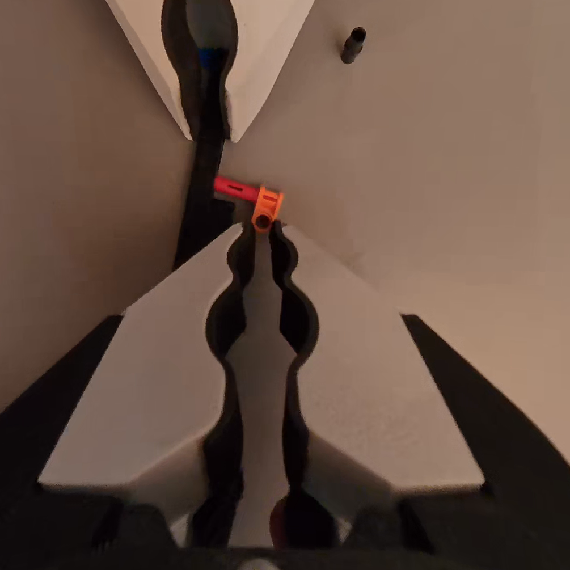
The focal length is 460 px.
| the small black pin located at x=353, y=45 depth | 142 mm |
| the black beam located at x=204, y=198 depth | 151 mm |
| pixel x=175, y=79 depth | 124 mm |
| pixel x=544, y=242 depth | 164 mm |
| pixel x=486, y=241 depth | 163 mm |
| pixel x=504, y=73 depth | 158 mm |
